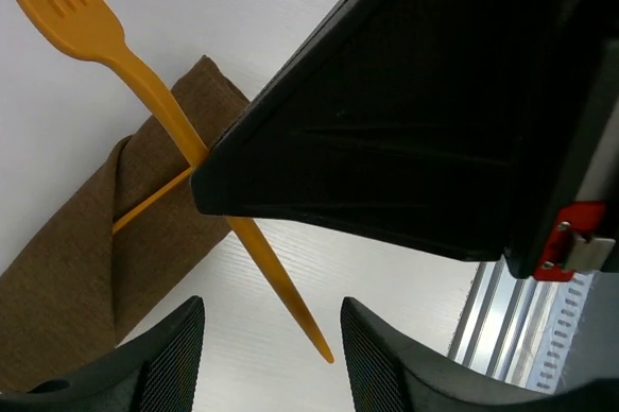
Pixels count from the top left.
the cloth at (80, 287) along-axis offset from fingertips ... 8cm
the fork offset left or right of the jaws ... 4cm to the left
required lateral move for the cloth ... Left
